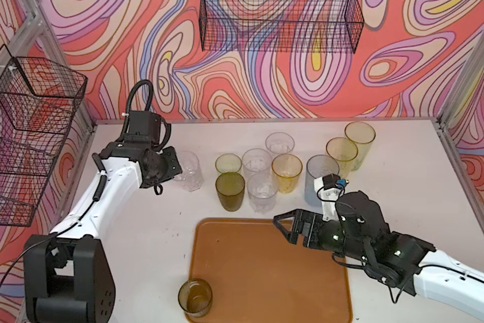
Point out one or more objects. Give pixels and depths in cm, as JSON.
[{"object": "clear glass back", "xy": [278, 143], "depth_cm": 112.5}, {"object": "pale green glass", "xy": [225, 163], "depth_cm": 103.8}]
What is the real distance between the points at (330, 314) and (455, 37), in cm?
82.4
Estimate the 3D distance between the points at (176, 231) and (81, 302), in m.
0.52
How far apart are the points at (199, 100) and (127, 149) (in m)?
0.60
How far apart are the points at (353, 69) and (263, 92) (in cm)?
28.6
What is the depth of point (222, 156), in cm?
103.5
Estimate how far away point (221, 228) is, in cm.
98.0
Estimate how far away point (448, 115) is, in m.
1.23
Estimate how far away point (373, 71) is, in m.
1.13
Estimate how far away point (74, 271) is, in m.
0.46
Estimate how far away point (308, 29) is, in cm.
103.0
